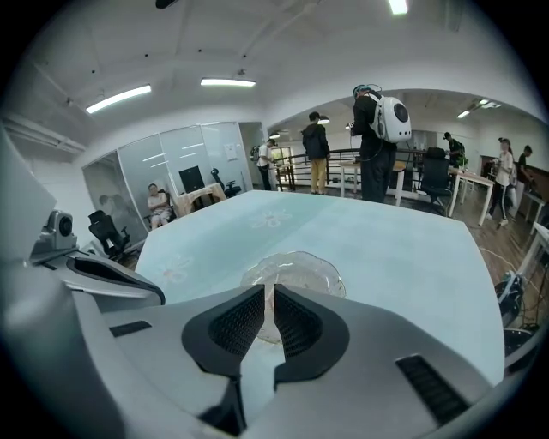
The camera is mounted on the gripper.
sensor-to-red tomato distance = Red tomato not visible.
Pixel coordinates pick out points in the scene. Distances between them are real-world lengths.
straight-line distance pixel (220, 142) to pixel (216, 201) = 165 centimeters.
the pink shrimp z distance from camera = Not in view.
